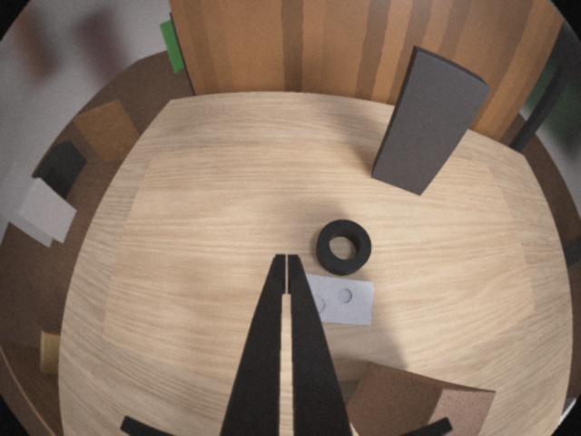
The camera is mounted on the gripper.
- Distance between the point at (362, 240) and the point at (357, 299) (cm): 5.9 cm
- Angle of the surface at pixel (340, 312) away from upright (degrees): 90°
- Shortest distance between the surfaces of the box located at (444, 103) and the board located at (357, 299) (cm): 13.7 cm
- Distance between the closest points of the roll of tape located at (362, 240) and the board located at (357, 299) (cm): 0.4 cm
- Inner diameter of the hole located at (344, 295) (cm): 1.5 cm
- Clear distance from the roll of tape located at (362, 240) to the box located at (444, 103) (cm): 8.5 cm
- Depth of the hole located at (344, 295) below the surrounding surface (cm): 0.4 cm
